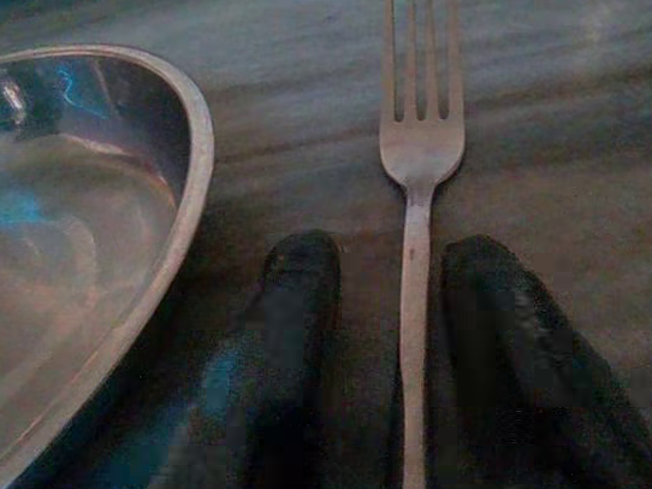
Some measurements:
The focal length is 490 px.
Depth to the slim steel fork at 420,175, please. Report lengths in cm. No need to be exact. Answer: 12
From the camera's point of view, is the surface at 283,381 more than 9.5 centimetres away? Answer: No.
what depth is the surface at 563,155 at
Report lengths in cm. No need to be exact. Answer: 11
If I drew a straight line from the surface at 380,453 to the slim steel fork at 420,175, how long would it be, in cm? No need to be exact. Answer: 6
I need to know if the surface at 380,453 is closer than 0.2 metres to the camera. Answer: Yes.
